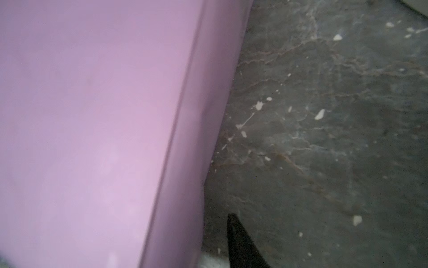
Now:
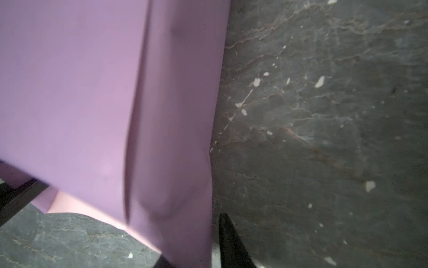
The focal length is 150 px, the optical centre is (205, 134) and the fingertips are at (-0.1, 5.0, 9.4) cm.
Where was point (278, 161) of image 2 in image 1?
[274, 188]
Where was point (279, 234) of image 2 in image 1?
[268, 261]
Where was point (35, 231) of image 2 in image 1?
out of view
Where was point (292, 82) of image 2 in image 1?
[293, 110]
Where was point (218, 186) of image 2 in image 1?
[210, 207]
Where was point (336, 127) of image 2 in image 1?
[331, 161]
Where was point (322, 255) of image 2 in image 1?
out of view
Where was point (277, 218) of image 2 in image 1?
[268, 245]
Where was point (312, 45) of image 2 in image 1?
[316, 77]
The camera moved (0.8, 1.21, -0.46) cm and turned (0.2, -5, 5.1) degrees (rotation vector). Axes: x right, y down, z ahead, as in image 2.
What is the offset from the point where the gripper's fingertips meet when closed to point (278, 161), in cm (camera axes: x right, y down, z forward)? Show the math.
In image 1: (274, 188)
Lens distortion: small, but non-square pixels can throw off triangulation
Estimated depth ≈ 9.9 cm
Right of the camera = (x - centre x) · depth / focal length = (278 - 205) · 9.9 / 150 = 4.8 cm
Down from the camera = (y - centre y) · depth / focal length = (161 - 134) · 9.9 / 150 = 1.8 cm
From the fingertips = (right, down, depth) - fingertips = (4.8, 1.8, 9.9) - (-0.1, 5.0, 9.4) = (4.9, -3.2, 0.5) cm
Between the fingers? no
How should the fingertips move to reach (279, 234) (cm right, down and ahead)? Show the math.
In image 1: (268, 261)
Lens distortion: small, but non-square pixels can throw off triangulation
Estimated depth ≈ 9.8 cm
Right of the camera ≈ 4.9 cm
Down from the camera ≈ 6.2 cm
From the fingertips = (right, down, depth) - fingertips = (4.9, 6.2, 9.8) - (-0.1, 5.0, 9.4) = (5.0, 1.2, 0.4) cm
Between the fingers? maybe
